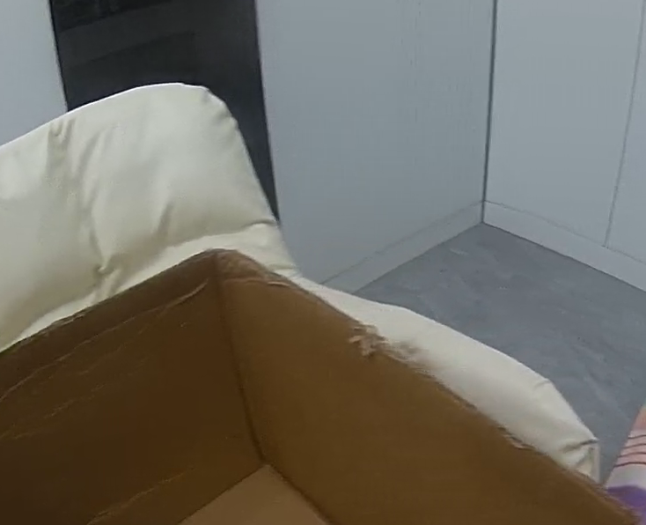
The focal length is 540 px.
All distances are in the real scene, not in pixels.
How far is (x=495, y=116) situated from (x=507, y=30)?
0.272 metres

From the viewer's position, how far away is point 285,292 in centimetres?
30.4

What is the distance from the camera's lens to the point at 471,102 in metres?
1.450

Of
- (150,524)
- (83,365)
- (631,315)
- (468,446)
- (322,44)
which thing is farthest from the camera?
(631,315)

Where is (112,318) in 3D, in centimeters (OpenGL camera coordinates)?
(-13.3, -2.9, -32.1)

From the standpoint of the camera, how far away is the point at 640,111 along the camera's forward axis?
3.756 feet

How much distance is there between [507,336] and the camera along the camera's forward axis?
1207mm

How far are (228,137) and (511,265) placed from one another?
112.9 centimetres

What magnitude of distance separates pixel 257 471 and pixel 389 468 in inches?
7.89

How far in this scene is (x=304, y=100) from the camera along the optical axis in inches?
43.46

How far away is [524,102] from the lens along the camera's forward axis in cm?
141.7

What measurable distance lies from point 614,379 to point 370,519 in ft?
3.093

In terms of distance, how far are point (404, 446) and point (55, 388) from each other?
0.726ft

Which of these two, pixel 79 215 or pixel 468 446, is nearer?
pixel 468 446

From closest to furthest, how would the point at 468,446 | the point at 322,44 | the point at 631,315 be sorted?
1. the point at 468,446
2. the point at 322,44
3. the point at 631,315

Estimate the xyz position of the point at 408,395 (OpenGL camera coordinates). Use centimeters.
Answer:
(4.0, -6.2, -24.5)

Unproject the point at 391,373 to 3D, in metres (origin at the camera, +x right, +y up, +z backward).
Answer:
(0.032, -0.052, -0.251)

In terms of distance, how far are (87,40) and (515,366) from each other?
2.630 ft

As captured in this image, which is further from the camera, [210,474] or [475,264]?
[475,264]

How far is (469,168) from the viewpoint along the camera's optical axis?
1.556 meters

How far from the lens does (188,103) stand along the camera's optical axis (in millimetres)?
524

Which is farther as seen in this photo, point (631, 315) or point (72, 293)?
point (631, 315)

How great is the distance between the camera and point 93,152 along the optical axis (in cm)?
48.9
